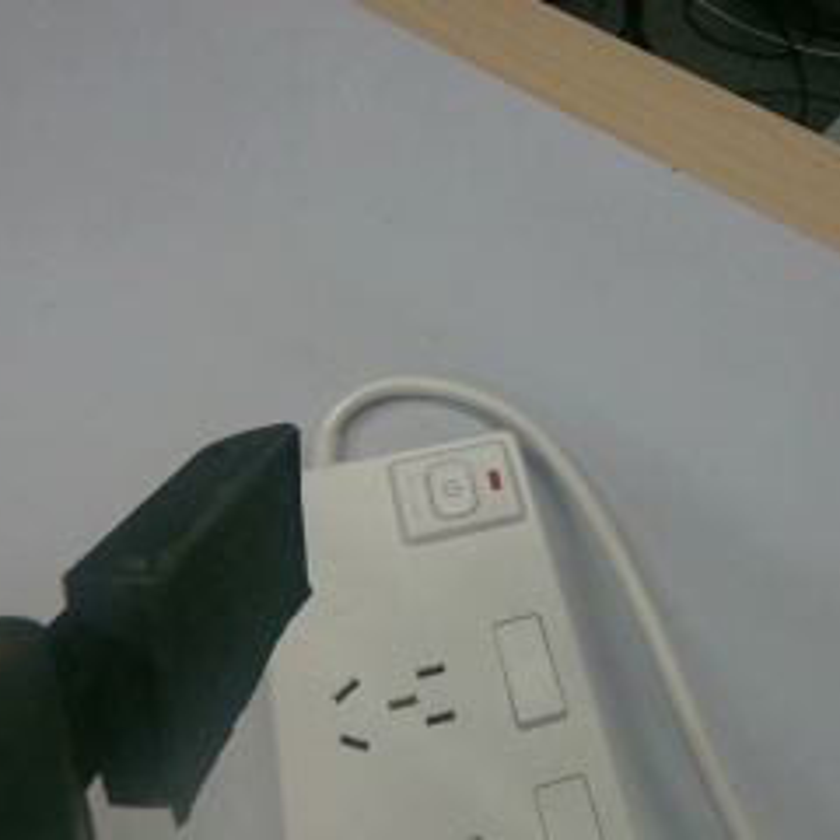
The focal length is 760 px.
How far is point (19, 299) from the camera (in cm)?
29.4
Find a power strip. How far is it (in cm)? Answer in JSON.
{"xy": [432, 698], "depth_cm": 20.4}
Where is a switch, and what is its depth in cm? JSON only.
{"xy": [537, 691], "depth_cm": 20.4}
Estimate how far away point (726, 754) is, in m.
0.22
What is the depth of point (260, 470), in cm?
8.4
